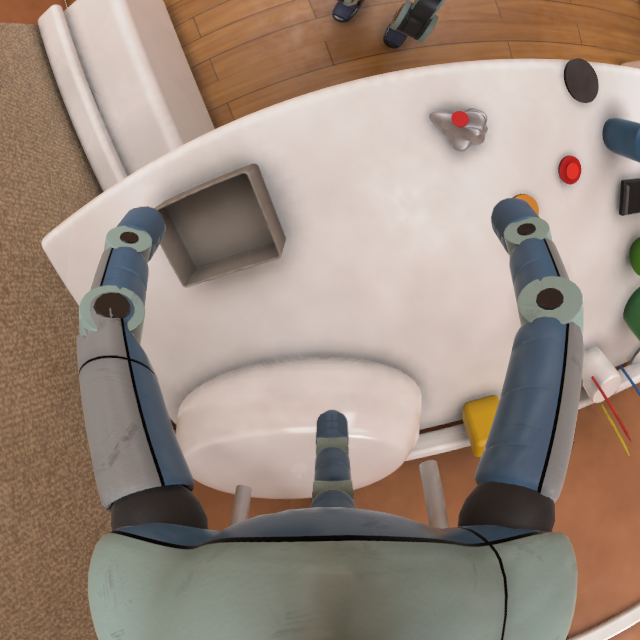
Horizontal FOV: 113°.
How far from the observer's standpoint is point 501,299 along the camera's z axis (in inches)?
17.83

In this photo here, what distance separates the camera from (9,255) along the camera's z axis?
446 mm

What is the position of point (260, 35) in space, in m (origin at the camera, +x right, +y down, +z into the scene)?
(-0.208, -0.996, 0.810)

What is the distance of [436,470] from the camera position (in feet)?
1.144

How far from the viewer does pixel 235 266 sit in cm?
38.6

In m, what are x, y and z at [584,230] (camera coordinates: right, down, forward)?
(0.410, -0.139, 0.371)

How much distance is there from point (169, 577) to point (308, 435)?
43.6 cm

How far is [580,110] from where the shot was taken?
26.7 cm

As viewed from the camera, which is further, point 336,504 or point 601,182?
point 601,182

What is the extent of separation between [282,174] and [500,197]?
282 mm

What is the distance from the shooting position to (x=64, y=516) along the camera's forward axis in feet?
1.399

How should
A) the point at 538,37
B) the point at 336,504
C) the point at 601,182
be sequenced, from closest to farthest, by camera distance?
the point at 336,504, the point at 601,182, the point at 538,37

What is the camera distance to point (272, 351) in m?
0.524

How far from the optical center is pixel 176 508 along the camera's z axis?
0.045 metres

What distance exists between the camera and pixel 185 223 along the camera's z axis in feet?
1.280

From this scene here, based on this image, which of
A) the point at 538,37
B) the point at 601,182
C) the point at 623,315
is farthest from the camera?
the point at 538,37

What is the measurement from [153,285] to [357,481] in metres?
0.470

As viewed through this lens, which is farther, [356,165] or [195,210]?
[195,210]

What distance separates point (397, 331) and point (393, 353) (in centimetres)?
4.6

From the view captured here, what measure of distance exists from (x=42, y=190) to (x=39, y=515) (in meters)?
0.725

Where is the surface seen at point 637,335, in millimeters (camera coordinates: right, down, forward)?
(626, 31, 418)

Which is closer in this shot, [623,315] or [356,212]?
[356,212]

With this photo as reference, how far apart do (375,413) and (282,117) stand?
41.4 cm
